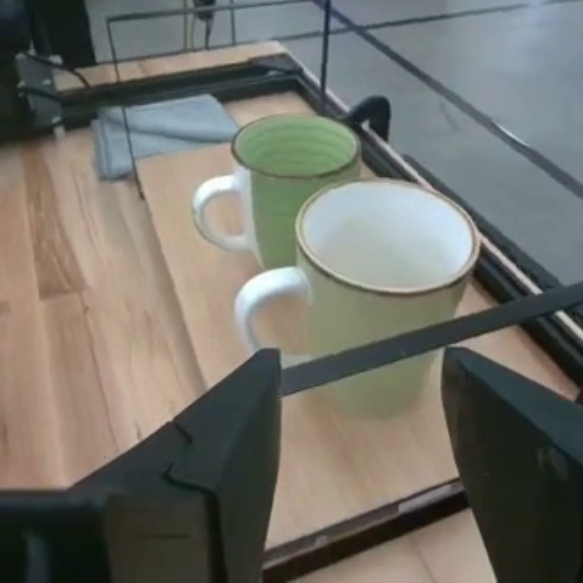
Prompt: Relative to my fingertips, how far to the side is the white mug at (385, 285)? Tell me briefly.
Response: Probably 2.7 centimeters to the right.

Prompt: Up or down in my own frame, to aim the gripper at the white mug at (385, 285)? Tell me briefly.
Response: Move down.

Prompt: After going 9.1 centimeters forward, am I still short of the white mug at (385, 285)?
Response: yes

